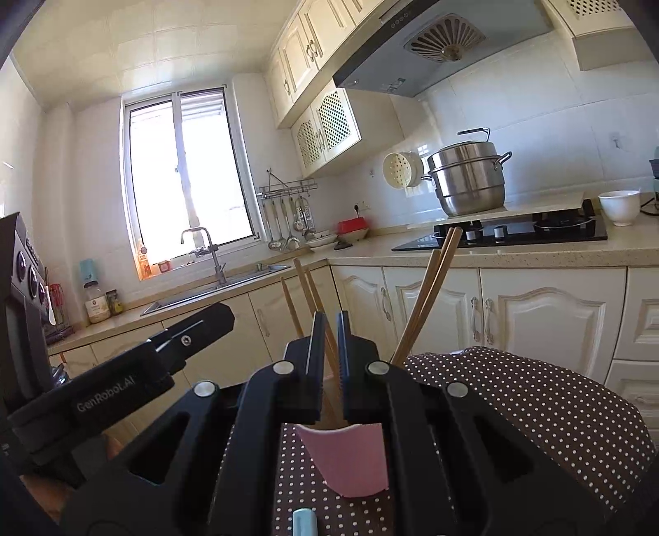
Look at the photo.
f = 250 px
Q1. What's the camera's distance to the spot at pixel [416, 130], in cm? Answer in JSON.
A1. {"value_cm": 123.9}

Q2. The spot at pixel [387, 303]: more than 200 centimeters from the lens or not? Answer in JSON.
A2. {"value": false}

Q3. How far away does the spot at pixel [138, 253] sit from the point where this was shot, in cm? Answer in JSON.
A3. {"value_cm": 130.0}

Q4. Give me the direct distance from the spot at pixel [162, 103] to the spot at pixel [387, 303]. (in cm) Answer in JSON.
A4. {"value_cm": 211.9}

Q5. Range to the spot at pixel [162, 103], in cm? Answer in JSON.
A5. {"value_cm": 140.7}

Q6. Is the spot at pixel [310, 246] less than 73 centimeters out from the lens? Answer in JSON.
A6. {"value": false}

